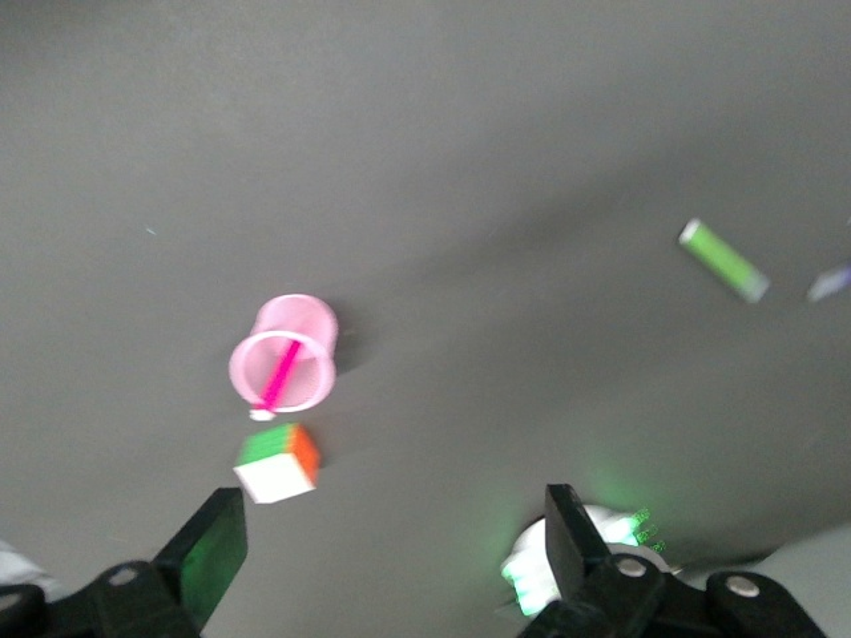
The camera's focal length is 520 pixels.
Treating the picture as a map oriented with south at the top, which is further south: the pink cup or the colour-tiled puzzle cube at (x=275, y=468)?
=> the pink cup
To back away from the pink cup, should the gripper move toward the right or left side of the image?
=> right
